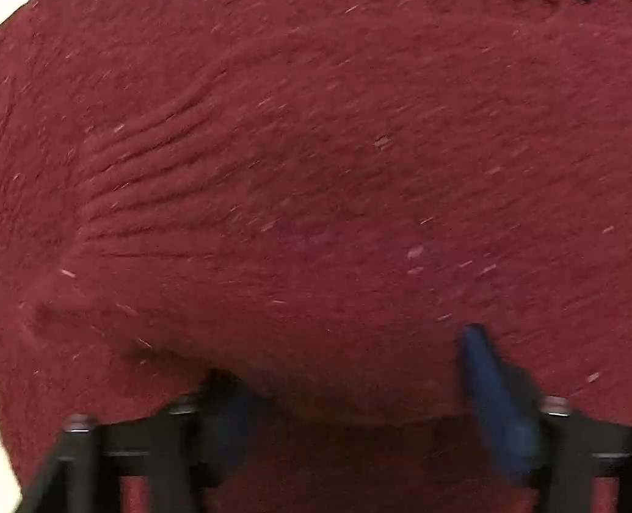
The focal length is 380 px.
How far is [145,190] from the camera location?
11.6cm

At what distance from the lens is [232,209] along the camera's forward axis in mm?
114

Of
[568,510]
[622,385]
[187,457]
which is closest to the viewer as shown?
[568,510]

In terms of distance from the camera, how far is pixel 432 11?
11.9 centimetres

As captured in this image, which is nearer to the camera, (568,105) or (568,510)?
(568,510)

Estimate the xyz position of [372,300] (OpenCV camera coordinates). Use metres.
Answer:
(0.016, 0.013, 0.110)

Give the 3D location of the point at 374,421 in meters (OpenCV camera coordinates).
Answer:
(0.017, 0.051, 0.107)

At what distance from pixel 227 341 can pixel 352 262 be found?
0.04 meters

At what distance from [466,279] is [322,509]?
0.293 feet

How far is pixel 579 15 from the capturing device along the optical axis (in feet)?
0.39

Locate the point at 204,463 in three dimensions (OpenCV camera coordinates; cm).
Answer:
(-2.4, 4.3, 6.8)

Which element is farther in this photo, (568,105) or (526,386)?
(568,105)

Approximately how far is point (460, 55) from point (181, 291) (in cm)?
12.6

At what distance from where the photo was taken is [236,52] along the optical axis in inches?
4.70

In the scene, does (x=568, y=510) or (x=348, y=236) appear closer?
(x=568, y=510)

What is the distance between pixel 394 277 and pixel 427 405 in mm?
42

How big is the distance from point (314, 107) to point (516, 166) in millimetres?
71

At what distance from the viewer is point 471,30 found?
118mm

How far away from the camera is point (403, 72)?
0.12 m

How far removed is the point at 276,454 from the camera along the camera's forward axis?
0.11 m

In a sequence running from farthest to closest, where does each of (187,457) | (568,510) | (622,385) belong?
1. (622,385)
2. (187,457)
3. (568,510)

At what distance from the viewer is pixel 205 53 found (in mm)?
120
